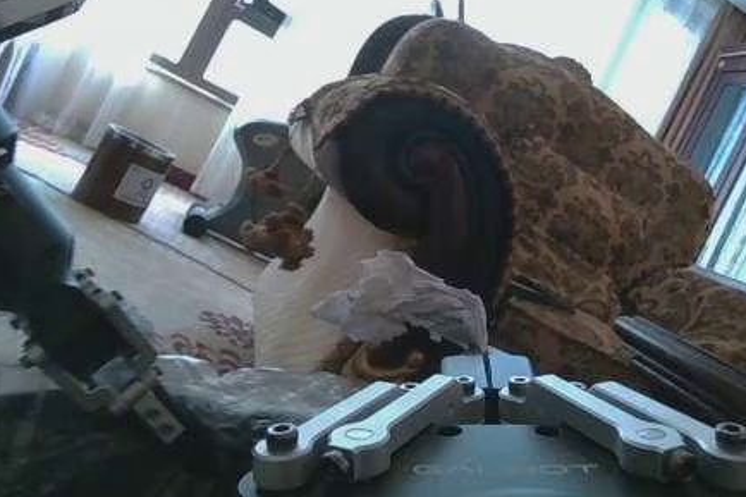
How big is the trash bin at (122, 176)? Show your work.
Real span ≈ 26.3 cm
Edge pixels: (103, 212), (143, 139)
Apparent span = √((143 − 103)² + (212 − 139)²) = 83 px
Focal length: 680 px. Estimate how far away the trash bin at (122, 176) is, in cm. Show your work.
Depth = focal length × real span / apparent span = 680 × 26.3 / 83 = 215.5 cm
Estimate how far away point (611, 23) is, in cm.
377.9
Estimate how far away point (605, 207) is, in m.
1.59
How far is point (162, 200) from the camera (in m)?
2.88
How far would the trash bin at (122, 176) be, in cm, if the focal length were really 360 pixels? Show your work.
Depth = focal length × real span / apparent span = 360 × 26.3 / 83 = 114.1 cm
